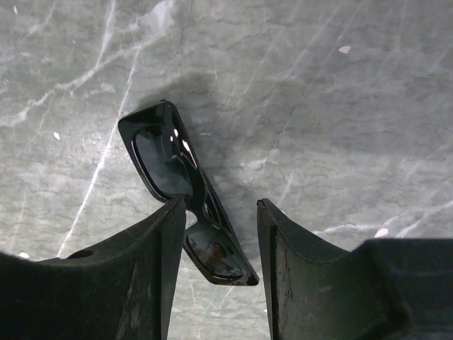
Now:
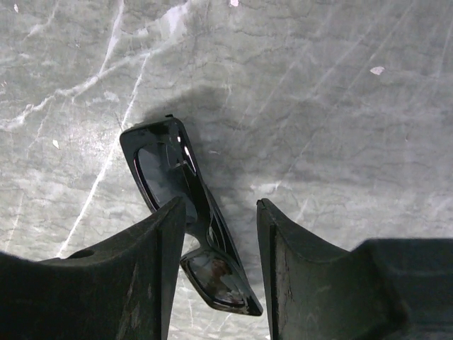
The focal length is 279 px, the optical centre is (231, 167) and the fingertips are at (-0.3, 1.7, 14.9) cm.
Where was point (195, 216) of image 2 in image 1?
[191, 193]
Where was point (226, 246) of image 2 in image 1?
[222, 224]
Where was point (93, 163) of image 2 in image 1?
[93, 152]
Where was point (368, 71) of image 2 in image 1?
[337, 50]
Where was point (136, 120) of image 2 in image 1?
[131, 108]
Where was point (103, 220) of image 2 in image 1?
[105, 207]
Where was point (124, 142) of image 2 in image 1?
[121, 129]
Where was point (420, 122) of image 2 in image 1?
[386, 94]
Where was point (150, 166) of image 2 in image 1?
[147, 151]
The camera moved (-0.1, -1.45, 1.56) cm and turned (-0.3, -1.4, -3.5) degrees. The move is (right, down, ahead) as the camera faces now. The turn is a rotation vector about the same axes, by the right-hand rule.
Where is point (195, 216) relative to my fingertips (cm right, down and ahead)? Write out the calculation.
Match in image 1: (191, 193)
Lens distortion: small
Corrected for the turn = (191, 193) rotated by (0.3, 1.4, 3.5) degrees = (196, 189)
Disparity in y = 189 - 216 = -27 px
Pixels from centre = 189 - 167 = 22 px
Depth = (focal length × move down - pixels from centre × move ahead) / disparity = (279 × (-1.45) - 22 × 1.56) / (-27) = (-404.55 - 34.32) / (-27) = -438.87 / (-27) = 16.3 cm
Right of the camera = (x - centre x) × depth / focal length = (195 - 231) × 16.3 / 279 = -2.1 cm
Down from the camera = (y - centre y) × depth / focal length = (216 - 167) × 16.3 / 279 = 2.9 cm
From the fingertips = (right, down, depth) - fingertips = (-2.1, 2.9, 16.3) - (-0.3, 1.7, 14.9) = (-1.8, 1.2, 1.4) cm
Between the fingers? maybe
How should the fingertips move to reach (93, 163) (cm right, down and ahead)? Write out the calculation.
Match in image 1: (93, 152)
Lens distortion: small
Corrected for the turn = (93, 152) rotated by (0.3, 1.4, 3.5) degrees = (103, 143)
Disparity in y = 143 - 163 = -20 px
Pixels from centre = 143 - 167 = -24 px
Depth = (focal length × move down - pixels from centre × move ahead) / disparity = (279 × (-1.45) - (-24) × 1.56) / (-20) = (-404.55 - (-37.44)) / (-20) = -367.11 / (-20) = 18.4 cm
Right of the camera = (x - centre x) × depth / focal length = (93 - 231) × 18.4 / 279 = -9.1 cm
Down from the camera = (y - centre y) × depth / focal length = (163 - 167) × 18.4 / 279 = -0.3 cm
From the fingertips = (right, down, depth) - fingertips = (-9.1, -0.3, 18.4) - (-0.3, 1.7, 14.9) = (-8.8, -2.0, 3.5) cm
Between the fingers? no
